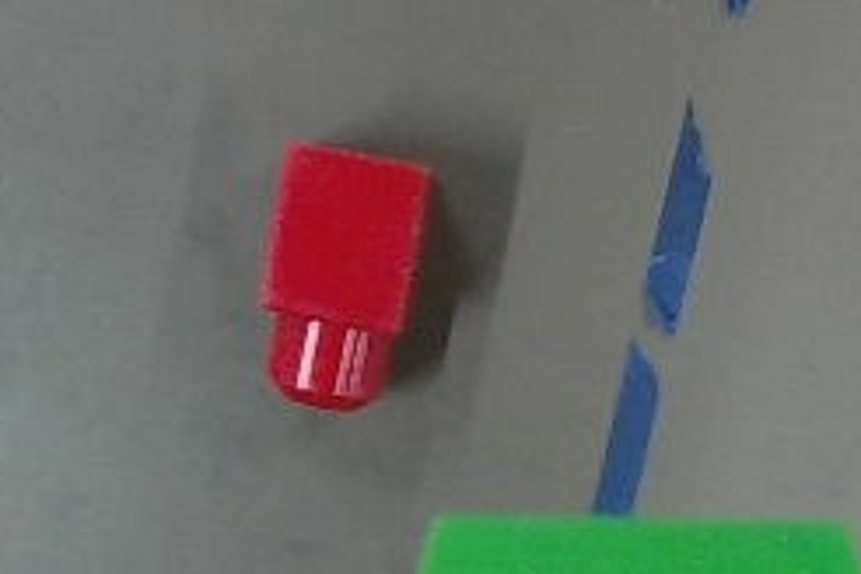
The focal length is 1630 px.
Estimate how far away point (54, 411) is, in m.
0.382
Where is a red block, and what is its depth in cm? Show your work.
Pixel: (351, 211)
Opposite edges: (316, 403), (362, 155)
Apparent size = sqrt((362 - 316)**2 + (403 - 155)**2) = 252 px
True size ~ 5.6 cm
Distance = focal length * true size / apparent size = 1630 * 5.6 / 252 = 36.2 cm
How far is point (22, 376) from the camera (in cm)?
38.1
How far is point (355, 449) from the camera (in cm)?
38.7
